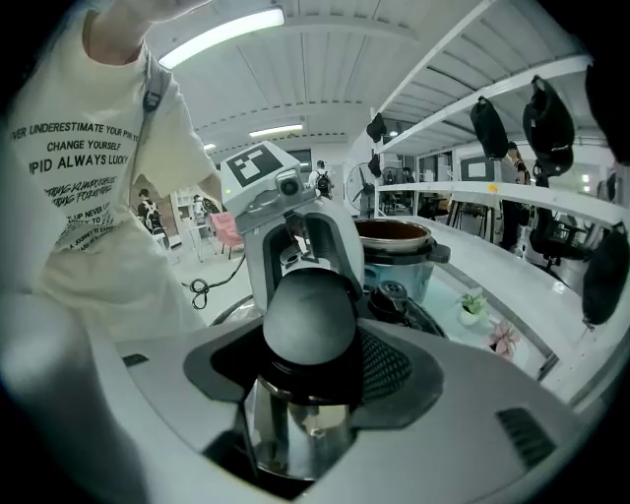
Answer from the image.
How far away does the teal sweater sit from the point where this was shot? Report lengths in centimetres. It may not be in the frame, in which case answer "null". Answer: null
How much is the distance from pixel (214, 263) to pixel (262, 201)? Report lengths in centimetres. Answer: 298.8
